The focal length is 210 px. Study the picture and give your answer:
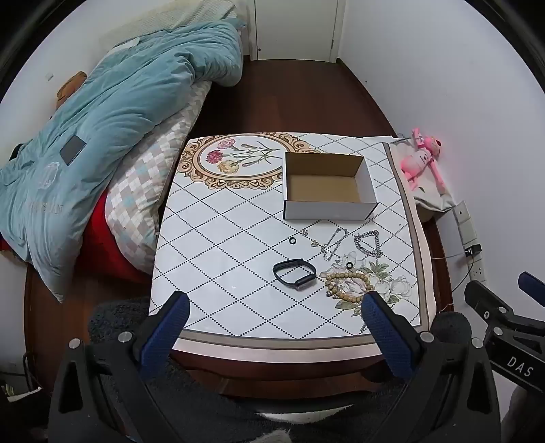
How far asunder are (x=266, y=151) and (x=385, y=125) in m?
1.146

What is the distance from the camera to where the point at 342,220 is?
0.416 metres

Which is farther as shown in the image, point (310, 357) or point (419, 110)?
point (419, 110)

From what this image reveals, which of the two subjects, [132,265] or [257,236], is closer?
[257,236]

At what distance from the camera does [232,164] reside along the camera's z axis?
1.559 feet

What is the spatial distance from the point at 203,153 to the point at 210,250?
26.7 cm

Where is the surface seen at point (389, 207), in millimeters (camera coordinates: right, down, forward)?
(268, -57, 431)

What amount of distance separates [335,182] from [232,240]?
25.9cm

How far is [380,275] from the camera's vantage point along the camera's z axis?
0.369 m

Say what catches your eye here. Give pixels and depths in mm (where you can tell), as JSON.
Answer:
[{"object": "wooden bead bracelet", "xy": [347, 284]}, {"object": "table", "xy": [211, 239], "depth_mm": 400}, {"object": "thin chain", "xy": [332, 243]}, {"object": "blue blanket", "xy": [112, 112], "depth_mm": 354}, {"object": "thick silver chain", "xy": [367, 243]}, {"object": "black watch band", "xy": [293, 275]}]

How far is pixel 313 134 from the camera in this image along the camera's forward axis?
520 millimetres

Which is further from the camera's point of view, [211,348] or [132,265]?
[132,265]

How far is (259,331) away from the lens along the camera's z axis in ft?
1.090

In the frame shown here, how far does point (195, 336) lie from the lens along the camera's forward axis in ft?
1.064

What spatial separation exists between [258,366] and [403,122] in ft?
4.405

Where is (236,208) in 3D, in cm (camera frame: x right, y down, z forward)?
(-7.9, -4.9, 42.7)

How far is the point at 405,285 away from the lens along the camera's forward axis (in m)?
0.358

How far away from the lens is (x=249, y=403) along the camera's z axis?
0.938 feet
